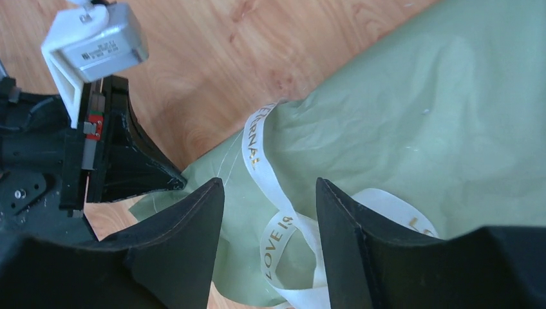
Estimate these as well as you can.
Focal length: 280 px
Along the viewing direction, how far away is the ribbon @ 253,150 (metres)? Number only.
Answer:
0.214
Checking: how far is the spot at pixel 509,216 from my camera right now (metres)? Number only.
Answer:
0.168
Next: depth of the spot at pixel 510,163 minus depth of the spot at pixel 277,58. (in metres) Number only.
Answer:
-0.107
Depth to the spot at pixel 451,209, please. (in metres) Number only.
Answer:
0.187
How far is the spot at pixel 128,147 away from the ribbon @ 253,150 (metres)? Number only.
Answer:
0.097
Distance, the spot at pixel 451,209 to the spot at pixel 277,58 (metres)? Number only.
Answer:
0.199
